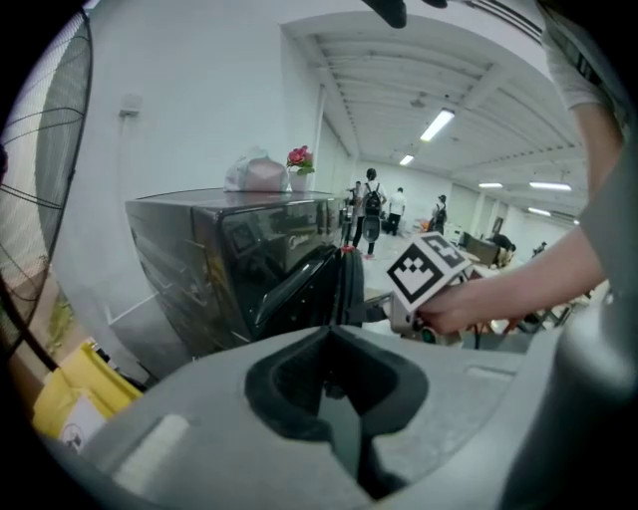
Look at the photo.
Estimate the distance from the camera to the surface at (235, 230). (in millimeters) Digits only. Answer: 105
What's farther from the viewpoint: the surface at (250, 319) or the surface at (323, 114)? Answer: surface at (323, 114)
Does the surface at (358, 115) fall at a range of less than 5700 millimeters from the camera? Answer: Yes
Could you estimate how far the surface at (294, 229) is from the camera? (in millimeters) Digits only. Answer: 174
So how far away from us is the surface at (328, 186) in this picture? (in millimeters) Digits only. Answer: 3190
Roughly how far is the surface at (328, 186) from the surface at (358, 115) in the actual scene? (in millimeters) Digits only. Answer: 1664
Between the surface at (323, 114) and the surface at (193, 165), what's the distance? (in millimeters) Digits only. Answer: 2595
